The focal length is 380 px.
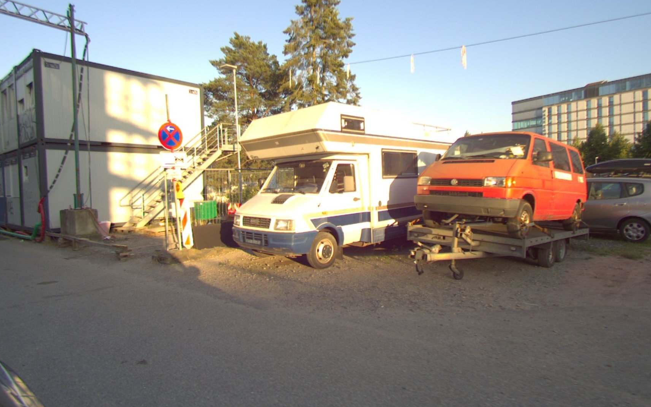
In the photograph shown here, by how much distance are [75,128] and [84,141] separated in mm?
495

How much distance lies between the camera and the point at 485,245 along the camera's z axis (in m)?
6.37

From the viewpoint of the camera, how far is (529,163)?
6.32 metres

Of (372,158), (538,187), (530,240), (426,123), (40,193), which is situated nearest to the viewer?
(530,240)

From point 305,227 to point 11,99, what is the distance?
1393cm

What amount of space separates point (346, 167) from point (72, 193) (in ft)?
32.1

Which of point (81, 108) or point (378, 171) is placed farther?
point (81, 108)

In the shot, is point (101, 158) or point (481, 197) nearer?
point (481, 197)

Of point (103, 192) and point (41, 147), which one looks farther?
point (103, 192)

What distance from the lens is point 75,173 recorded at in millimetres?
10970

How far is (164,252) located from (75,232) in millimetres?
3460

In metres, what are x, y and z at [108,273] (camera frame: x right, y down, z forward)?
(-7.66, 2.39, 13.12)

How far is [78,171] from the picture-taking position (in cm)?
1233

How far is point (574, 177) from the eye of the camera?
312 inches

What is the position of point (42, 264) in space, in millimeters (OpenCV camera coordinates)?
(-6294, 1328, 8211)

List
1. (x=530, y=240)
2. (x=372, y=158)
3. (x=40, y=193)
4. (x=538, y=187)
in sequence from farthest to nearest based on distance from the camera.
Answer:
(x=40, y=193), (x=372, y=158), (x=538, y=187), (x=530, y=240)

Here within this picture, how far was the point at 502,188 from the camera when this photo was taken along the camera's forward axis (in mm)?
5987

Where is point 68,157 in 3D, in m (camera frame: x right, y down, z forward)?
(-8.29, -1.44, 11.84)

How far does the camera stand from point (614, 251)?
8.26 m

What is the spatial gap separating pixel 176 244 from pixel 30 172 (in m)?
7.01

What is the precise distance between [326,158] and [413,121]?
2.86m

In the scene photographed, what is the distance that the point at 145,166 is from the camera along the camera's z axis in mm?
14104

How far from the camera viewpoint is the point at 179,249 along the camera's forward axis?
952 centimetres
